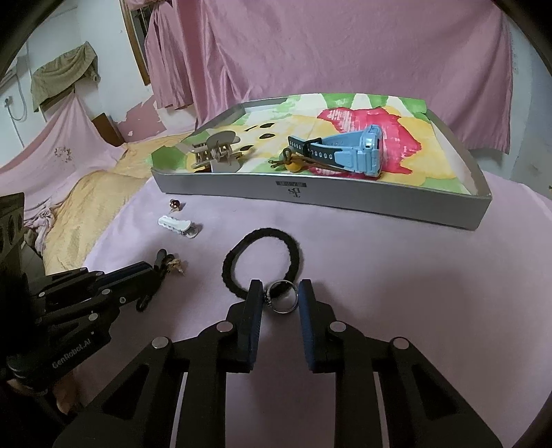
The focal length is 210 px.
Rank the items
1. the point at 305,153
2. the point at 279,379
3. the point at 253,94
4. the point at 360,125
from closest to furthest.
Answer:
the point at 279,379 → the point at 305,153 → the point at 360,125 → the point at 253,94

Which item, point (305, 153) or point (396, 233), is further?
point (305, 153)

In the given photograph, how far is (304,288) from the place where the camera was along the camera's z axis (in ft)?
0.360

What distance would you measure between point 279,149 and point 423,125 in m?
0.222

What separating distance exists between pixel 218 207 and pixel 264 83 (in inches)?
32.74

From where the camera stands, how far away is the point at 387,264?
5.01 inches

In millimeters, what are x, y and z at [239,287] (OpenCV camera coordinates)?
(-26, 37, 136)

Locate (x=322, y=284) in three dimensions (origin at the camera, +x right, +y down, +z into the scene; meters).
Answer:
(0.028, 0.033, 0.129)

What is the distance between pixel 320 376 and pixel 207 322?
0.078 metres

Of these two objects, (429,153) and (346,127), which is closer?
(429,153)

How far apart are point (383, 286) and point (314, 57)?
3.001ft

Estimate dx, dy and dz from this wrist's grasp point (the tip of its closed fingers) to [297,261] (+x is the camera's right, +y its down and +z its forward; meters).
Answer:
(0.012, -0.018, 0.008)

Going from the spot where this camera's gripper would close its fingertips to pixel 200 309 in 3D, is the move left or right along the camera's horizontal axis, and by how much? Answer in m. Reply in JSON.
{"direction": "left", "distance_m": 0.054}

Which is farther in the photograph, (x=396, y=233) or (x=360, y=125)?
(x=360, y=125)

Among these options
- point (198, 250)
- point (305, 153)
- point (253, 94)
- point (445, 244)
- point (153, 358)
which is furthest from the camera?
point (253, 94)

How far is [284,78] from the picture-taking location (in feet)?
2.380

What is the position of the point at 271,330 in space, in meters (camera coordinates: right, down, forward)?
(-0.004, 0.058, 0.116)

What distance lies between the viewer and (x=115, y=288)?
11.3 centimetres

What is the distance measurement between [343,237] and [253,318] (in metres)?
0.091

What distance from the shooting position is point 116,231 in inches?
8.36

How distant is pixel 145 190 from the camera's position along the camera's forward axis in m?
0.259

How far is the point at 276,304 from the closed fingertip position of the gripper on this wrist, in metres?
0.009

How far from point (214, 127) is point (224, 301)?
29.5 cm

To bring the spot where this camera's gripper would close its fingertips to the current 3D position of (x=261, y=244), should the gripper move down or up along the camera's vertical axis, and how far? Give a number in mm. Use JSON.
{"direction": "up", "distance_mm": 27}

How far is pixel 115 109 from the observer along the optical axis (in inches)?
57.90

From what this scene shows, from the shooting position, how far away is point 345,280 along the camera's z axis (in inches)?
5.03

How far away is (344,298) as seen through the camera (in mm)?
120
